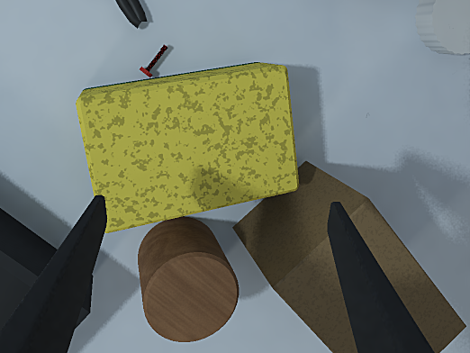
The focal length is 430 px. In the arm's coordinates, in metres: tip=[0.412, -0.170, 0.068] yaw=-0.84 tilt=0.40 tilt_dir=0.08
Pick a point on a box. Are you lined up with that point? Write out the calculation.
Box: pixel (311, 269)
Spot straight below the gripper: (189, 167)
Gap right in the image ≈ 0.050 m
Gap up in the image ≈ -0.043 m
Image right, in the arm's axes = (cos(yaw), sin(yaw)) = (cos(-0.84), sin(-0.84)) = (0.667, -0.745)
Image up, in the arm's axes = (-sin(yaw), cos(yaw)) = (0.745, 0.667)
Move = gap right · image right + gap up · image up = 0.050 · (0.667, -0.745) + (-0.043) · (0.745, 0.667) = (0.001, -0.066) m
New position = tip + move = (0.412, -0.170) + (0.001, -0.066) = (0.413, -0.236) m
Length of the move = √(0.001² + (-0.066)²) = 0.066 m
Lined up (within 0.02 m)? 0.066 ≥ 0.02, so no
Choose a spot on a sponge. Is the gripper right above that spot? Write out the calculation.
Sponge: pixel (189, 142)
Spot straight below the gripper: (189, 167)
Gap right in the image ≈ 0.000 m
Gap up in the image ≈ 0.011 m
Image right, in the arm's axes = (cos(yaw), sin(yaw)) = (cos(-0.84), sin(-0.84)) = (0.667, -0.745)
Image up, in the arm's axes = (-sin(yaw), cos(yaw)) = (0.745, 0.667)
Move = gap right · image right + gap up · image up = 0.000 · (0.667, -0.745) + 0.011 · (0.745, 0.667) = (0.008, 0.007) m
New position = tip + move = (0.412, -0.170) + (0.008, 0.007) = (0.420, -0.163) m
Length of the move = √(0.008² + 0.007²) = 0.011 m
Lined up (within 0.02 m)? 0.011 < 0.02, so yes
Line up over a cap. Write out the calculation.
Cap: pixel (446, 15)
Spot straight below the gripper: (189, 167)
Gap right in the image ≈ 0.154 m
Gap up in the image ≈ 0.076 m
Image right, in the arm's axes = (cos(yaw), sin(yaw)) = (cos(-0.84), sin(-0.84)) = (0.667, -0.745)
Image up, in the arm's axes = (-sin(yaw), cos(yaw)) = (0.745, 0.667)
Move = gap right · image right + gap up · image up = 0.154 · (0.667, -0.745) + 0.076 · (0.745, 0.667) = (0.159, -0.064) m
New position = tip + move = (0.412, -0.170) + (0.159, -0.064) = (0.571, -0.234) m
Length of the move = √(0.159² + (-0.064)²) = 0.171 m
Already lined up (within 0.02 m)? 0.171 ≥ 0.02, so no
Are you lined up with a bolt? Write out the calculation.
Bolt: pixel (153, 61)
Spot straight below the gripper: (189, 167)
Gap right in the image ≈ -0.013 m
Gap up in the image ≈ 0.047 m
Image right, in the arm's axes = (cos(yaw), sin(yaw)) = (cos(-0.84), sin(-0.84)) = (0.667, -0.745)
Image up, in the arm's axes = (-sin(yaw), cos(yaw)) = (0.745, 0.667)
Move = gap right · image right + gap up · image up = -0.013 · (0.667, -0.745) + 0.047 · (0.745, 0.667) = (0.026, 0.041) m
New position = tip + move = (0.412, -0.170) + (0.026, 0.041) = (0.438, -0.129) m
Length of the move = √(0.026² + 0.041²) = 0.049 m
Lined up (within 0.02 m)? 0.049 ≥ 0.02, so no
